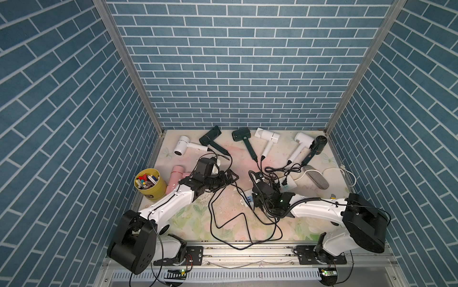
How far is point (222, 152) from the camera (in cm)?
109.3
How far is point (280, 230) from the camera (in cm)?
82.3
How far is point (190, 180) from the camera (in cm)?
64.1
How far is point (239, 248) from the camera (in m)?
0.78
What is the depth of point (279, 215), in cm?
61.9
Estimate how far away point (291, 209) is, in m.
0.58
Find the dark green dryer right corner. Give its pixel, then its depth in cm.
(316, 146), 106.8 cm
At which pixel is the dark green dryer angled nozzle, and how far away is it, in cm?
(208, 139), 111.4 cm
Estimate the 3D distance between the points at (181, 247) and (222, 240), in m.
0.21
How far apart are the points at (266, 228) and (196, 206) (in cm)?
36.0
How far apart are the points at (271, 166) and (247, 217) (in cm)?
33.1
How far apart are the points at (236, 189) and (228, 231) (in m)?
0.21
